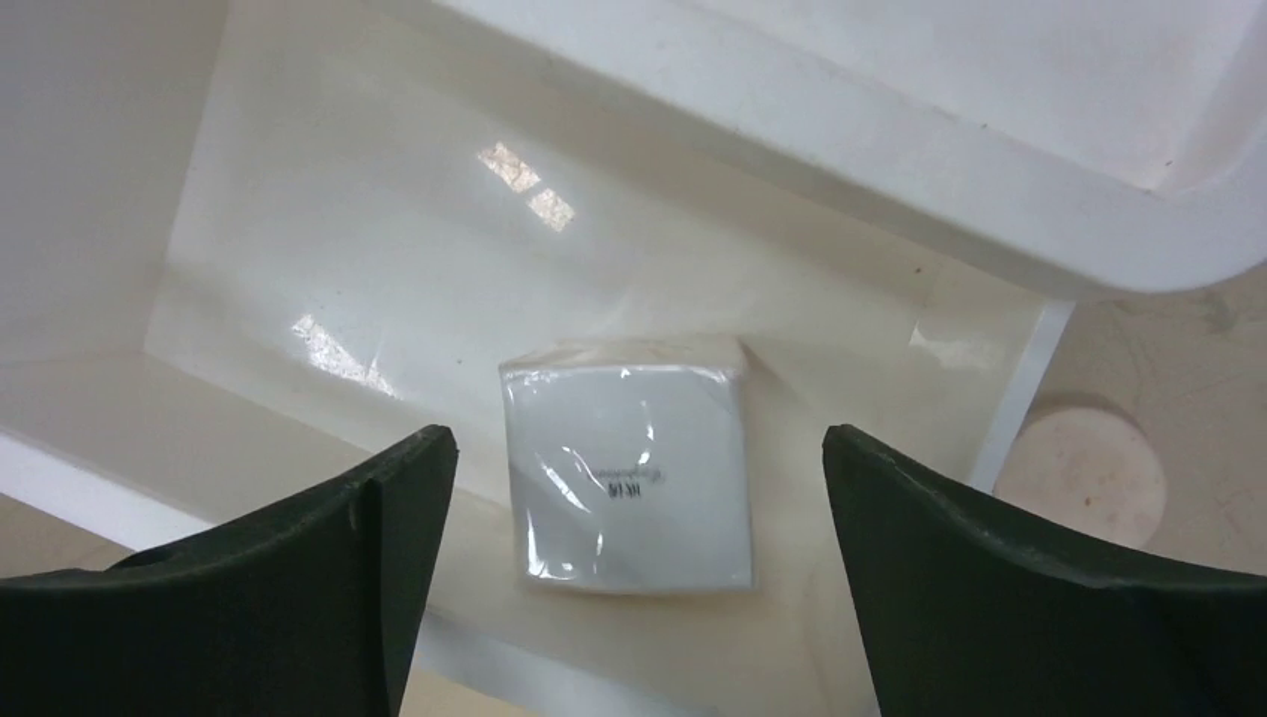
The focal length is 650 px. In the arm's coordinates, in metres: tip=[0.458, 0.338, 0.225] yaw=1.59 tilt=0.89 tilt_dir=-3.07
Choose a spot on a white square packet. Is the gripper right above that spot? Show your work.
White square packet: at (628, 495)
Spot straight below the gripper: (639, 434)
Error right in the image: about -0.003 m
Error up in the image: about -0.014 m
Image right, in the arm's axes = (cos(yaw), sin(yaw)) = (cos(1.59), sin(1.59)) = (-0.019, 1.000)
Image up, in the arm's axes = (-sin(yaw), cos(yaw)) = (-1.000, -0.019)
Move = error right * image right + error up * image up = -0.003 * (-0.019, 1.000) + (-0.014) * (-1.000, -0.019) = (0.014, -0.003) m
New position = tip + move = (0.458, 0.338) + (0.014, -0.003) = (0.472, 0.335) m
Distance to move = sqrt(0.014^2 + (-0.003)^2) = 0.014 m
Lined up (within 0.02 m)? 0.014 < 0.02, so yes
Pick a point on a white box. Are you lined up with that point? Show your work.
White box: at (329, 224)
Spot straight below the gripper: (639, 434)
Error right in the image: about -0.101 m
Error up in the image: about 0.061 m
Image right, in the arm's axes = (cos(yaw), sin(yaw)) = (cos(1.59), sin(1.59)) = (-0.019, 1.000)
Image up, in the arm's axes = (-sin(yaw), cos(yaw)) = (-1.000, -0.019)
Move = error right * image right + error up * image up = -0.101 * (-0.019, 1.000) + 0.061 * (-1.000, -0.019) = (-0.059, -0.102) m
New position = tip + move = (0.458, 0.338) + (-0.059, -0.102) = (0.399, 0.236) m
Distance to move = sqrt((-0.059)^2 + (-0.102)^2) = 0.118 m
Lined up (within 0.02 m)? 0.118 >= 0.02, so no
